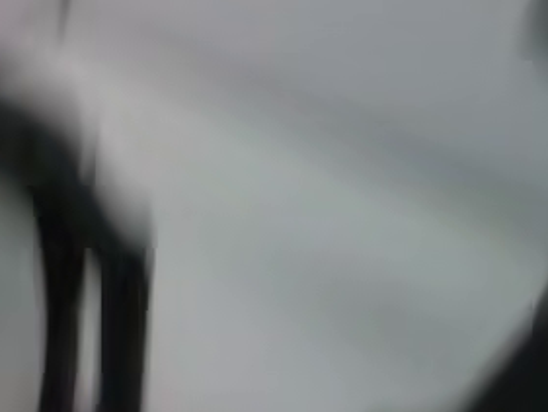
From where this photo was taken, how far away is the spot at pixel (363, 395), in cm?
It's roughly 54.5 cm from the lens.

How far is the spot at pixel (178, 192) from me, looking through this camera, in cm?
Its depth is about 65.4 cm.

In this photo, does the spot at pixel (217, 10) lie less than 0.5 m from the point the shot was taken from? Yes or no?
no

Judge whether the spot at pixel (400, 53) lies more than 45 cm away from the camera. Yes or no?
yes

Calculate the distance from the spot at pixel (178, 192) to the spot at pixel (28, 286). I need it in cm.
14.6 cm

